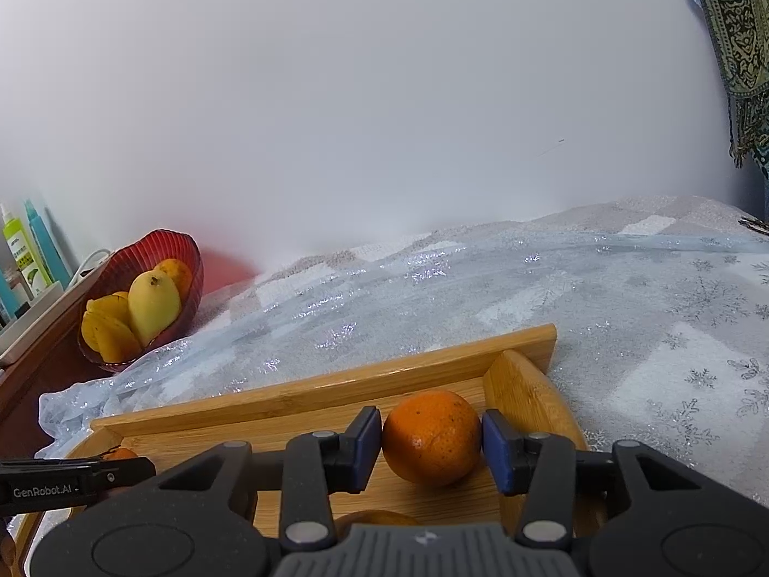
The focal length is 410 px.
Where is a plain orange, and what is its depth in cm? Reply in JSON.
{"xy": [433, 439], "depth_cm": 13.5}
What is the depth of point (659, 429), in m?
0.161
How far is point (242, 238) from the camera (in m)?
0.540
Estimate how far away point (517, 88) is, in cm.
40.2
